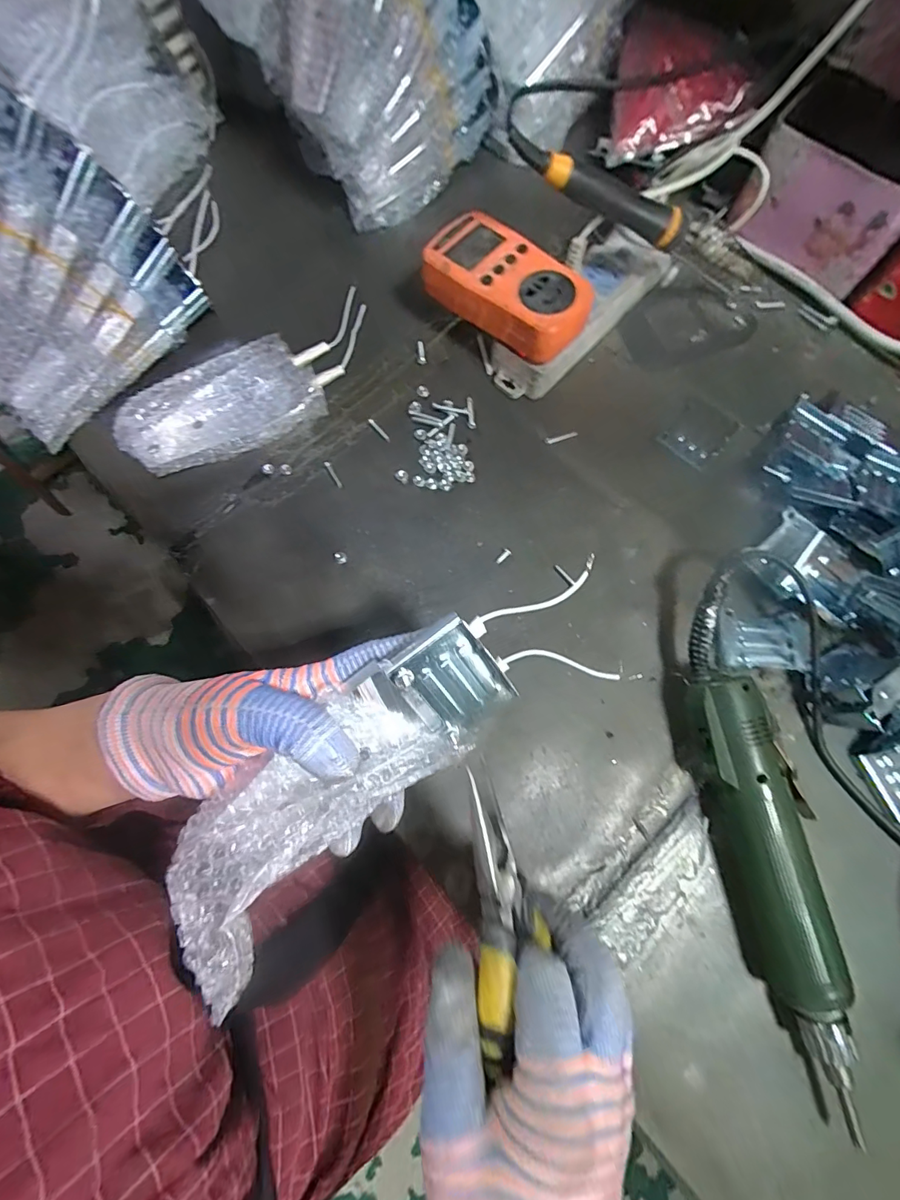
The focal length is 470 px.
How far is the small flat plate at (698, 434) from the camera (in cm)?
37.8
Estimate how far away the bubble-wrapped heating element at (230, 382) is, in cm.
37.8
